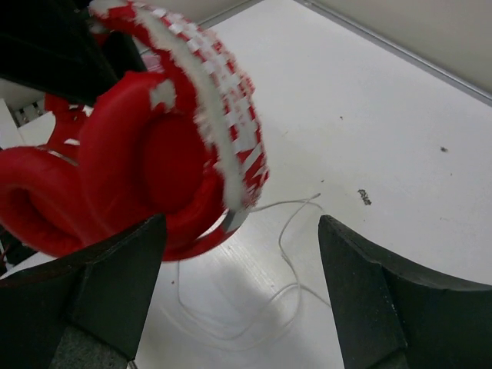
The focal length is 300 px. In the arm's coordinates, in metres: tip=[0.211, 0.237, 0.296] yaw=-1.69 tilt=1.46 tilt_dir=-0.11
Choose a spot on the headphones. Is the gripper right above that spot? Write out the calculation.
Headphones: at (171, 146)
Going straight down, the gripper lands at: (240, 221)
Offset right in the picture ~ -0.032 m
Offset up in the picture ~ 0.029 m
Picture right, in the arm's axes = (cos(yaw), sin(yaw)) = (cos(-1.69), sin(-1.69)) = (-0.119, -0.993)
Picture up, in the arm's axes = (-sin(yaw), cos(yaw)) = (0.993, -0.119)
Move = offset right * picture right + offset up * picture up = -0.032 * (-0.119, -0.993) + 0.029 * (0.993, -0.119) = (0.033, 0.028) m
New position = tip + move = (0.211, 0.237) + (0.033, 0.028) = (0.244, 0.265) m
Distance to move = sqrt(0.033**2 + 0.028**2) = 0.043 m
Lined up (within 0.02 m)? 0.043 >= 0.02, so no
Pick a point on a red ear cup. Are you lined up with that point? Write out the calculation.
Red ear cup: at (34, 197)
Going straight down, the gripper lands at: (240, 221)
Offset right in the picture ~ -0.121 m
Offset up in the picture ~ 0.021 m
Picture right, in the arm's axes = (cos(yaw), sin(yaw)) = (cos(-1.69), sin(-1.69)) = (-0.119, -0.993)
Picture up, in the arm's axes = (-sin(yaw), cos(yaw)) = (0.993, -0.119)
Move = offset right * picture right + offset up * picture up = -0.121 * (-0.119, -0.993) + 0.021 * (0.993, -0.119) = (0.035, 0.118) m
New position = tip + move = (0.211, 0.237) + (0.035, 0.118) = (0.246, 0.355) m
Distance to move = sqrt(0.035**2 + 0.118**2) = 0.123 m
Lined up (within 0.02 m)? 0.123 >= 0.02, so no
